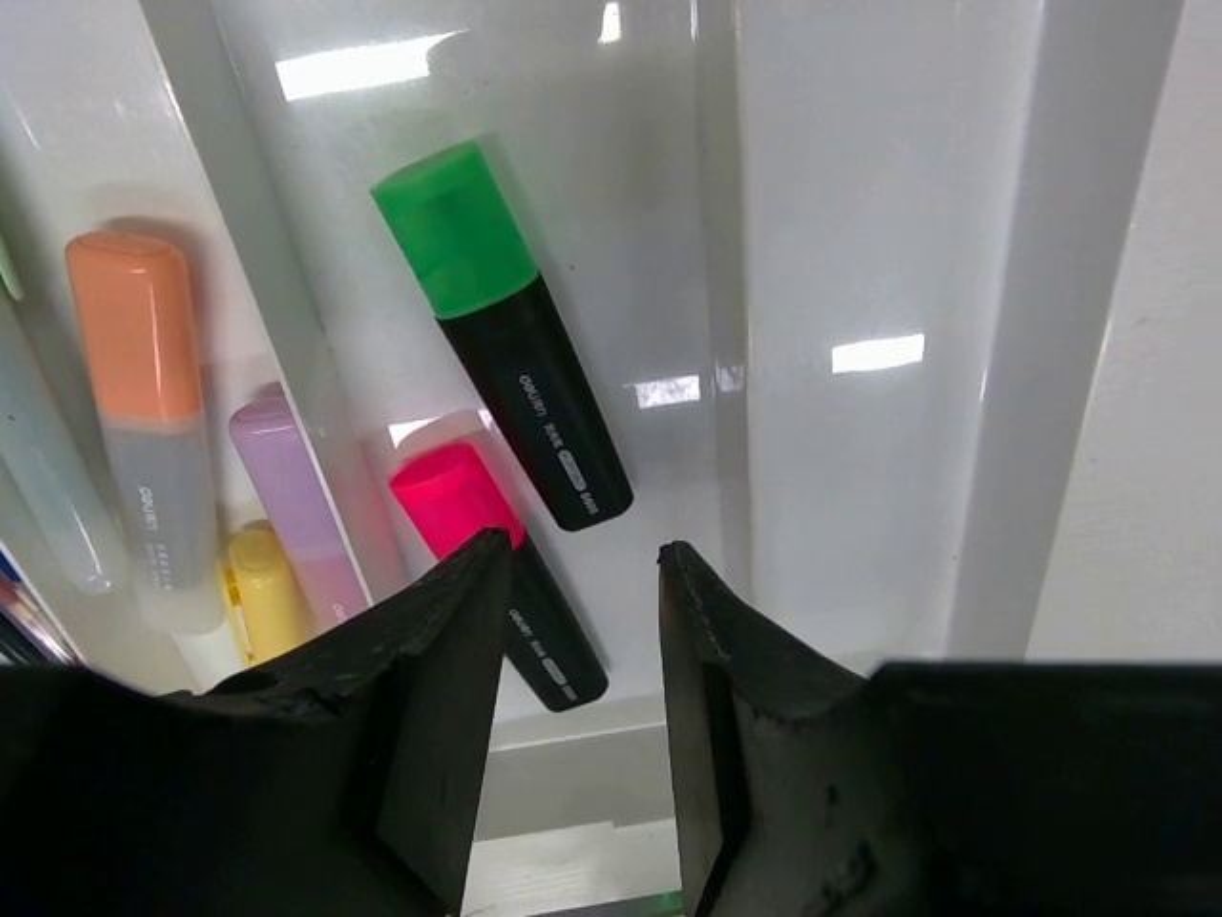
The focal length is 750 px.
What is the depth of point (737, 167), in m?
0.179
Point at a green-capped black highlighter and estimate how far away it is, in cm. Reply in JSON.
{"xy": [443, 209], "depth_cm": 16.0}
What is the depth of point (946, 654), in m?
0.281
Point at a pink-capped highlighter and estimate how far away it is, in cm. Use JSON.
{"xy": [264, 430], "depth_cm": 18.3}
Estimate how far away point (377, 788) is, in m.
0.070
